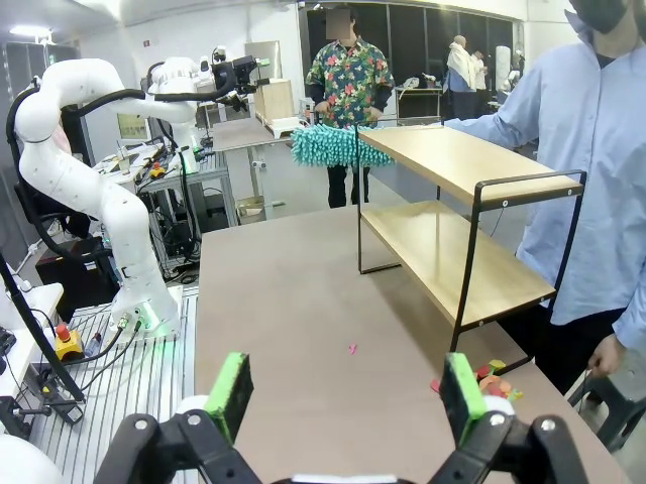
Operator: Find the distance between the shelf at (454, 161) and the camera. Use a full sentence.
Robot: The distance between the camera and the shelf at (454, 161) comes out to 0.49 m.
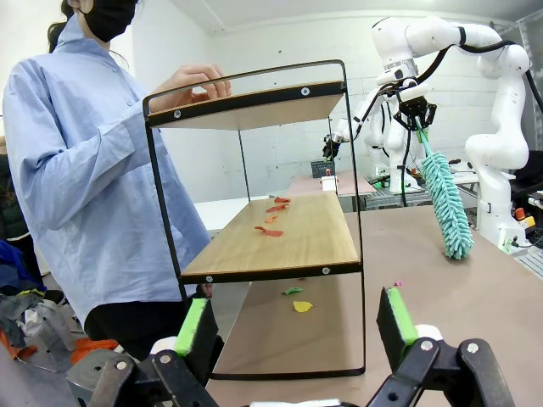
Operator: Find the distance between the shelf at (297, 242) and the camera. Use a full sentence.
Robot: The distance between the camera and the shelf at (297, 242) comes out to 0.39 m.
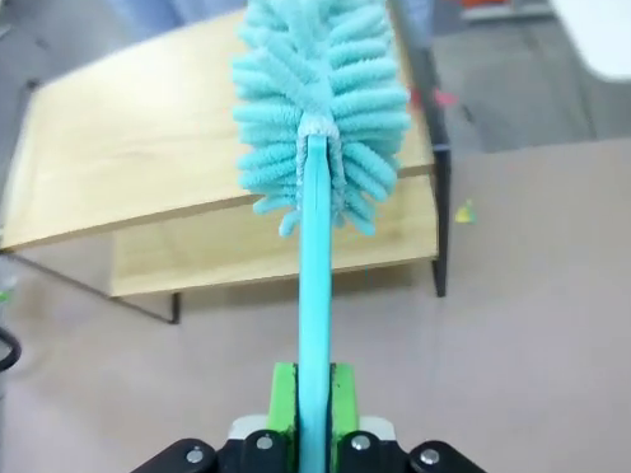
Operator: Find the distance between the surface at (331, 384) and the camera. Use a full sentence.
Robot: The distance between the camera and the surface at (331, 384) comes out to 0.13 m.
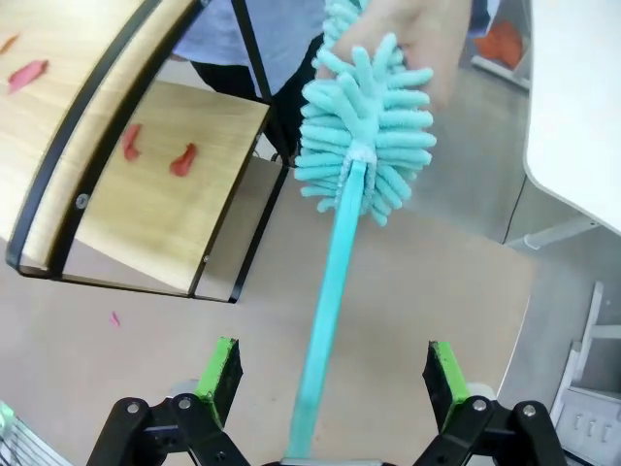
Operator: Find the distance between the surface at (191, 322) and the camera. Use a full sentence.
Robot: The distance between the camera and the surface at (191, 322) comes out to 0.46 m.
